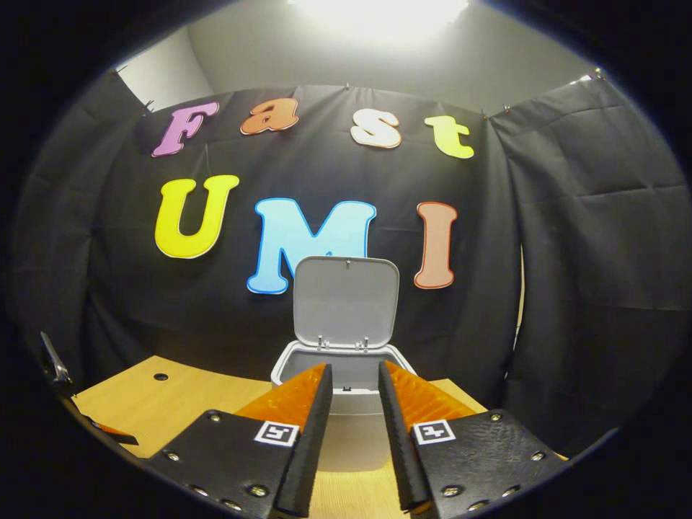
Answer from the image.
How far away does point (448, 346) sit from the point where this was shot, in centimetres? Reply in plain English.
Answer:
The distance from the camera to point (448, 346) is 68.5 centimetres.
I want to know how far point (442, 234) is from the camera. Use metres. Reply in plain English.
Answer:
Along the camera's viewing axis, point (442, 234) is 0.665 metres out.
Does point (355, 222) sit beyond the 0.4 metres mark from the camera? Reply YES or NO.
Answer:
YES
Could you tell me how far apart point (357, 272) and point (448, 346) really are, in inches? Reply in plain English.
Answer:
Point (448, 346) lies at a distance from point (357, 272) of about 21.2 inches.
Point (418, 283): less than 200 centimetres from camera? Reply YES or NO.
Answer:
YES
